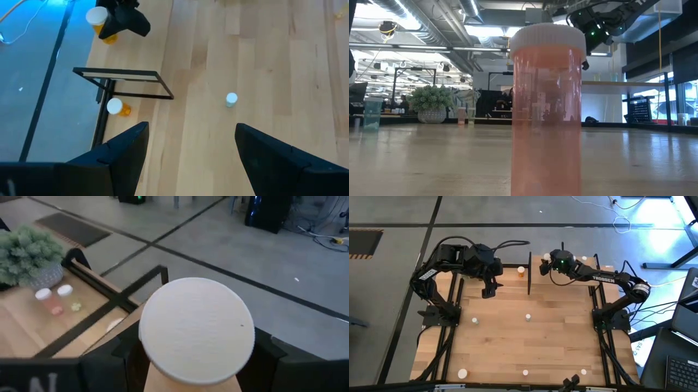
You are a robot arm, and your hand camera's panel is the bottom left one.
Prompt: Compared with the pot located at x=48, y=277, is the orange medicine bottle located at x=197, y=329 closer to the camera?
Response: Yes.

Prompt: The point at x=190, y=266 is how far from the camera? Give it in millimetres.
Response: 1837 mm.

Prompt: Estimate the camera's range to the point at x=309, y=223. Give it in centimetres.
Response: 220.7 cm.

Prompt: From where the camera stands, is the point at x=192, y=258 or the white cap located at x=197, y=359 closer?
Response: The white cap located at x=197, y=359.

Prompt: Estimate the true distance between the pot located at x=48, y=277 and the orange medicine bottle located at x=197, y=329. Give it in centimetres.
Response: 46.7 cm.

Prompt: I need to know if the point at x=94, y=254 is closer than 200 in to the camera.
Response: Yes.

